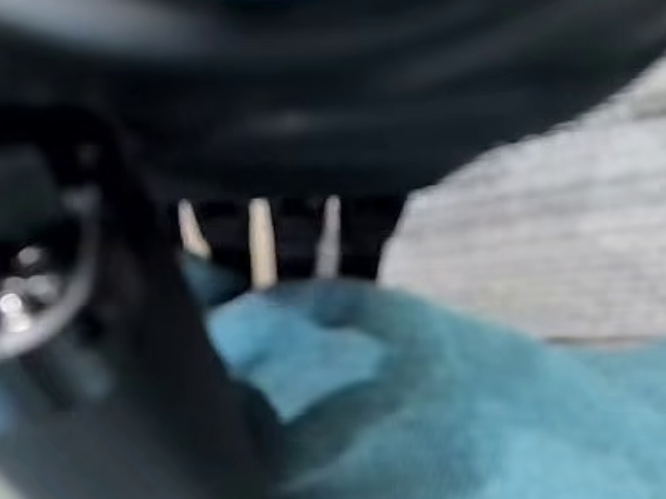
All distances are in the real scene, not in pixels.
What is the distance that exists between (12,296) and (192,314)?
23 millimetres

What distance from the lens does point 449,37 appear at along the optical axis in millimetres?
54

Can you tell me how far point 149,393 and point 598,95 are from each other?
0.068m

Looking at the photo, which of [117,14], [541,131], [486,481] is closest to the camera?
[117,14]

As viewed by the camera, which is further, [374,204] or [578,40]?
[374,204]

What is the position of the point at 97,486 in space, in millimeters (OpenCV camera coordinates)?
(-33, 34, 66)

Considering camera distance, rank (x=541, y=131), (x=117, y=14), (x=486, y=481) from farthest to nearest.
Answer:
1. (x=486, y=481)
2. (x=541, y=131)
3. (x=117, y=14)

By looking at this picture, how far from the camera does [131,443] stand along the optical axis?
65 millimetres

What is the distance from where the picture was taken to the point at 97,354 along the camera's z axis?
0.058m

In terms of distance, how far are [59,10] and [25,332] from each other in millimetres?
33

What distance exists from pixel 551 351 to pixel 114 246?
0.120 metres

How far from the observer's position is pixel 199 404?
72mm

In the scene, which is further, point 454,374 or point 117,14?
point 454,374

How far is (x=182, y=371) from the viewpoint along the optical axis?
0.226 feet

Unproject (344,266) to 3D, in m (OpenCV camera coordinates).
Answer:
(0.003, 0.005, 0.135)

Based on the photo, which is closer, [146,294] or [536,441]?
[146,294]

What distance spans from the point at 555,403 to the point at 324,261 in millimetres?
67

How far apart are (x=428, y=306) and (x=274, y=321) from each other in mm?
38

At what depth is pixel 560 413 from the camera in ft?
0.412

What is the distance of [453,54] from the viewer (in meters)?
0.055

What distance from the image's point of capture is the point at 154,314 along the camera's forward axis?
0.210 ft

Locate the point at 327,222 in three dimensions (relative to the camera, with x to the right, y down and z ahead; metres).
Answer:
(-0.001, -0.006, 0.126)

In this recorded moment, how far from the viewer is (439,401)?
110 mm
